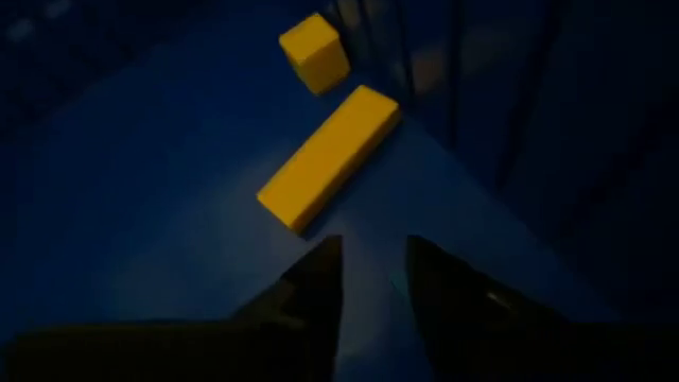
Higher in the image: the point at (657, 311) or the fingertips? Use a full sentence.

In the image, the fingertips appear higher than the point at (657, 311).

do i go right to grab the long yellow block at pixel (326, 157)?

No

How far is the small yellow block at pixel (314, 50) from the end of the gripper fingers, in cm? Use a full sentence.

Measured at the fingertips, my distance to the small yellow block at pixel (314, 50) is 14.3 cm.

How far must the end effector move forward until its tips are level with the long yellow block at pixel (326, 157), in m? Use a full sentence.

Along the tool axis, the long yellow block at pixel (326, 157) sits beyond the tool tip by 0.089 m.

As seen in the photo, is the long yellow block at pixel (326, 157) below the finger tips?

No.

